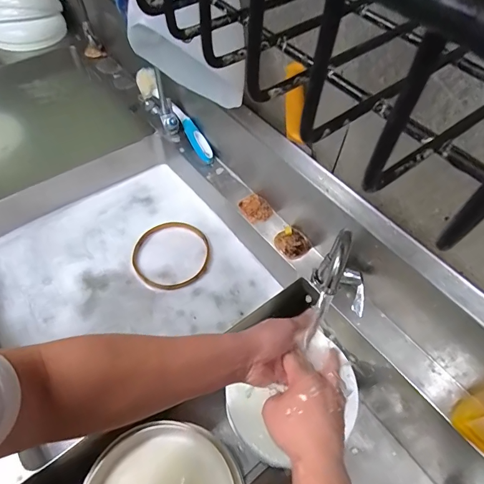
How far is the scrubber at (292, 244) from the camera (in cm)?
70.0
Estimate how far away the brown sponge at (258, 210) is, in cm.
75.1
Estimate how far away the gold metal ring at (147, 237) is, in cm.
78.9
